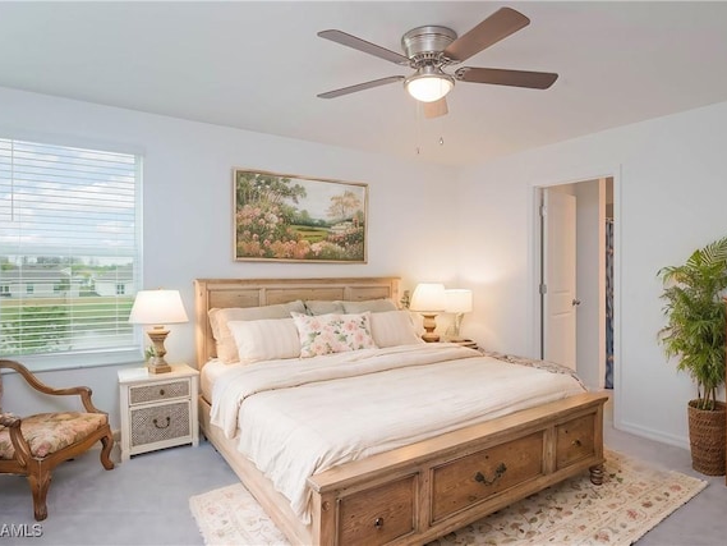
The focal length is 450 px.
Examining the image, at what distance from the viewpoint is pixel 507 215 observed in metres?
4.65

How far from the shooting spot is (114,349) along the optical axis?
11.1ft

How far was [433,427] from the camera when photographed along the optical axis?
7.13ft

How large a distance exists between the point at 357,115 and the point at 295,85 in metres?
0.68

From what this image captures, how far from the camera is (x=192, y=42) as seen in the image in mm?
2335

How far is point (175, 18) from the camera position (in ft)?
6.93

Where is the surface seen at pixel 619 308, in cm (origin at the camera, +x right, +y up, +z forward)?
(211, -30, 375)

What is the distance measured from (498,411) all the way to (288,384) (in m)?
1.19

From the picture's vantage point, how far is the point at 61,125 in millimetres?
3140

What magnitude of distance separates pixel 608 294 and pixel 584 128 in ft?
6.95

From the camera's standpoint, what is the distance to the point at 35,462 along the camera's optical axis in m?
2.38

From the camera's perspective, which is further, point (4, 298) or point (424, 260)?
point (424, 260)

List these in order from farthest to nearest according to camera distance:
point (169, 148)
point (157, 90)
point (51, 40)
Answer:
point (169, 148)
point (157, 90)
point (51, 40)

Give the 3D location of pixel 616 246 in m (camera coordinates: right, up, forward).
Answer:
(2.09, 0.22, 3.76)

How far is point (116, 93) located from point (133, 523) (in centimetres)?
263

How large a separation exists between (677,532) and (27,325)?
4.05 metres

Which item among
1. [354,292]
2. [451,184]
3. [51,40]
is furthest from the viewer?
[451,184]

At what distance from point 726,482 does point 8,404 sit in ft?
15.0

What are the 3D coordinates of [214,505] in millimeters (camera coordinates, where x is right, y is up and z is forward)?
(-822, -1280, 2501)

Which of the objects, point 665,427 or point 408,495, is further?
point 665,427

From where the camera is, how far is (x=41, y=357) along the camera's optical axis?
3134 millimetres

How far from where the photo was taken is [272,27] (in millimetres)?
2187

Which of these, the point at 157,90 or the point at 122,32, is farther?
the point at 157,90
